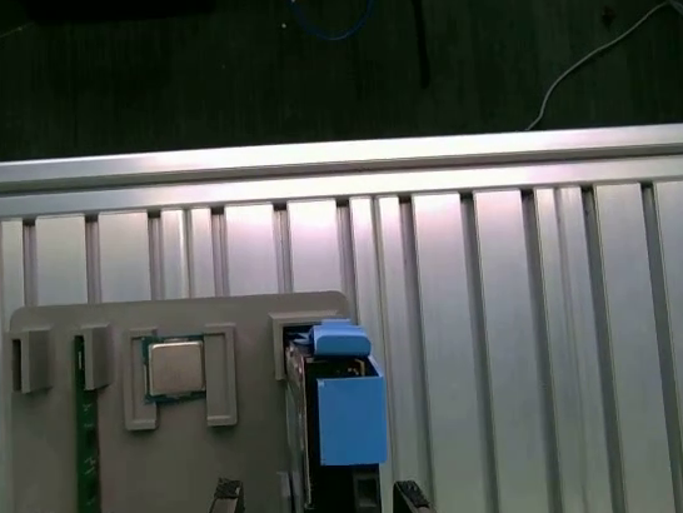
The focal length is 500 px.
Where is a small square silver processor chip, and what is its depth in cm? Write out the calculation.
Position in the image: (174, 360)
Endpoints: (176, 340), (176, 396)
Span in the image = 396 - 340 = 56 px
Physical span ≈ 3.2 cm
Distance from the camera = focal length × physical span / span in the image = 500 × 3.2 / 56 = 28.6 cm
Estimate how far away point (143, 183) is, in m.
0.311
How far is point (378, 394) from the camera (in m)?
0.148
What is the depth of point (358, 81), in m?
1.136
